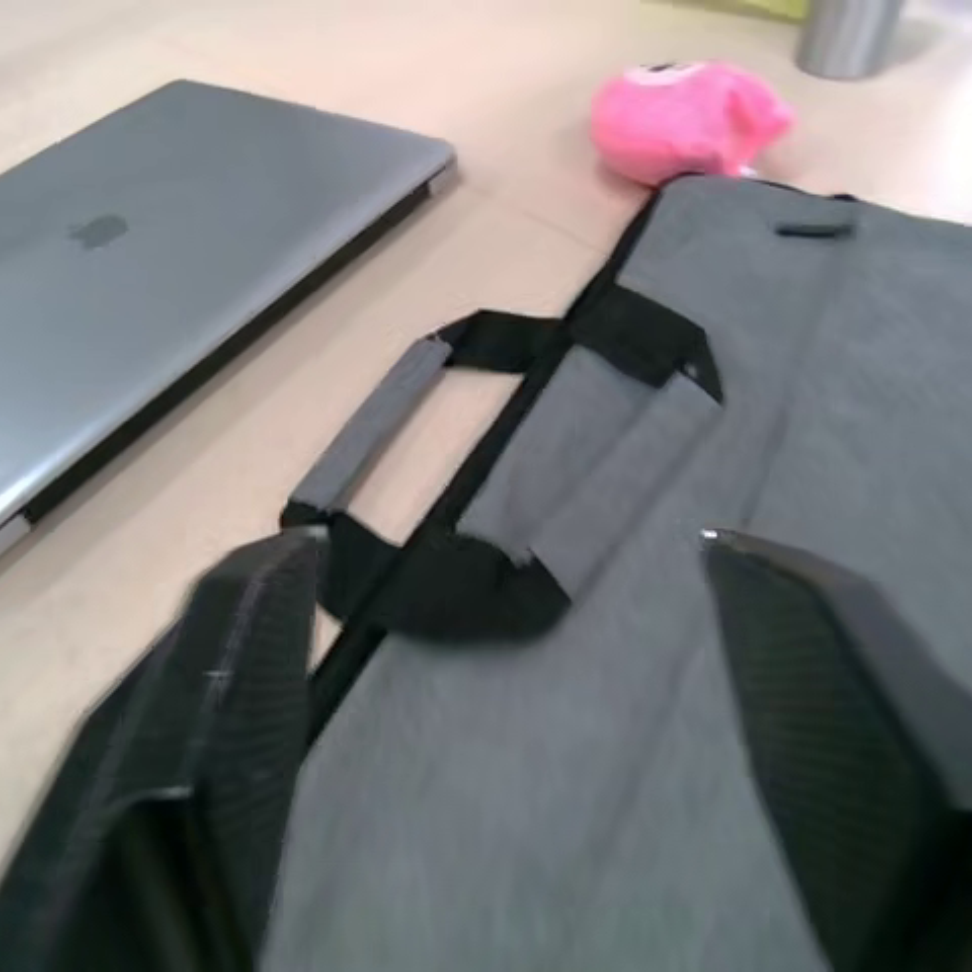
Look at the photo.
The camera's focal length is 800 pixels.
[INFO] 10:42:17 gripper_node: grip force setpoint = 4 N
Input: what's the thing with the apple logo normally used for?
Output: Computing, like work or browsing
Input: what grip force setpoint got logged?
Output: The logged grip force setpoint is 4 N.
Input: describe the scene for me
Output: A gray fabric bag with black trim and two carry handles lies flat on a light tabletop, between two dark gripper fingers. A closed laptop sits to its left. A pink plush toy and part of a metallic cylinder are at the far end.
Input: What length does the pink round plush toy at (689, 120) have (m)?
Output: Around 0.103 m.
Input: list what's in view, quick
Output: A closed laptop, a gray bag with handles, a pink plush toy, a metallic cylinder, something yellow-green at the top edge, and two dark gripper fingers on a light table.
